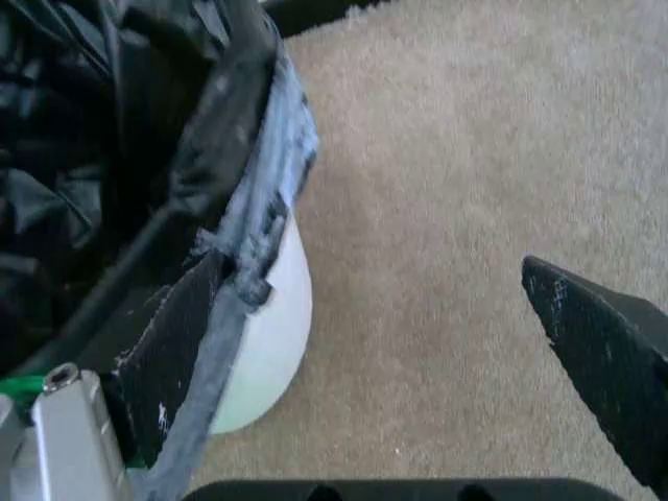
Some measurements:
point (224, 460) depth from viewpoint:
14.2 inches
point (383, 386) depth:
14.1 inches
point (324, 428) depth from viewpoint:
14.0 inches
3D distance between point (383, 386) and point (324, 428):
2.8 inches
lens-to-point (529, 179) distance:
15.9 inches
point (429, 284) camera range:
15.1 inches
farther from lens, point (344, 418) or point (580, 39):
point (580, 39)
